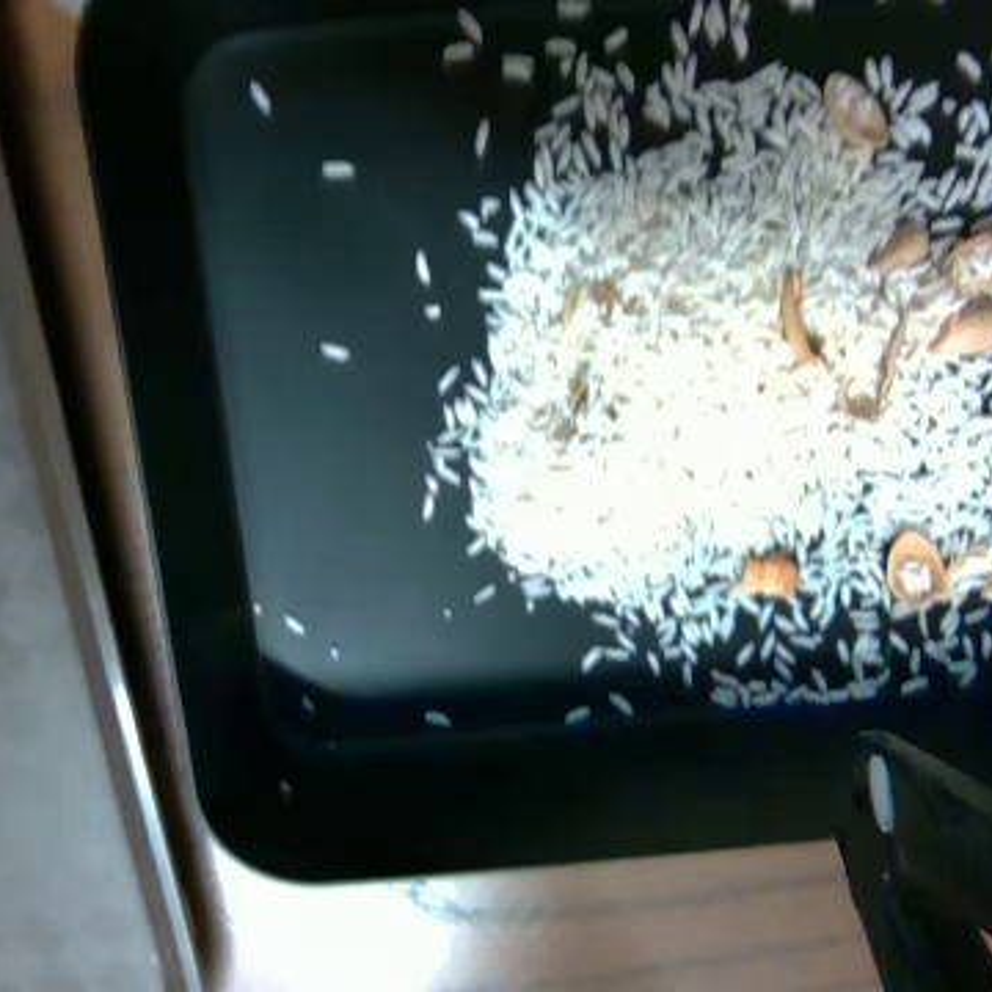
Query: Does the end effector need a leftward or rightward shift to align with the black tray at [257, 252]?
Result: left
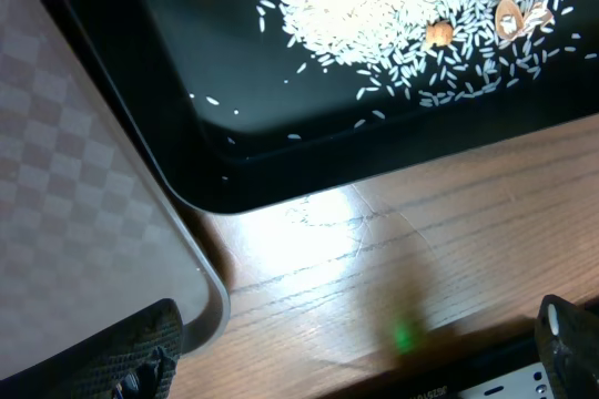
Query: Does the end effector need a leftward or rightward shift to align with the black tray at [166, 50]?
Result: left
